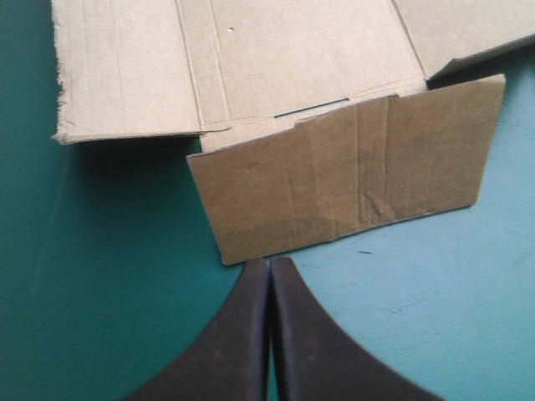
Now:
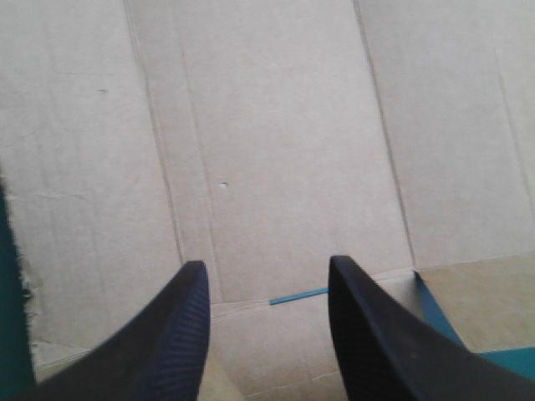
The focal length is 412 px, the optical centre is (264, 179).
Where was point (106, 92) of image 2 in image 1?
out of view
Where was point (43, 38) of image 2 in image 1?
out of view
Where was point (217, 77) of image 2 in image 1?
out of view
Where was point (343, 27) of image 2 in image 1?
out of view
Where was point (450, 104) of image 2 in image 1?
out of view
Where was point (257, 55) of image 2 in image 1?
out of view
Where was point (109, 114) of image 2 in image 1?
out of view
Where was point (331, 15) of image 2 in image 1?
out of view
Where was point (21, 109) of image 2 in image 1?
out of view
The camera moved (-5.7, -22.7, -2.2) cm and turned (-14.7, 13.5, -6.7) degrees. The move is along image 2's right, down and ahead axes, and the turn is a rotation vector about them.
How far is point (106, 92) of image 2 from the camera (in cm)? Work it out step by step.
Same point in image 1: out of view, so can't triangulate
Estimated depth ≈ 30.1 cm
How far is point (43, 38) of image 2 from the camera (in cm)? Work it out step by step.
Same point in image 1: out of view, so can't triangulate
Estimated depth ≈ 29.6 cm
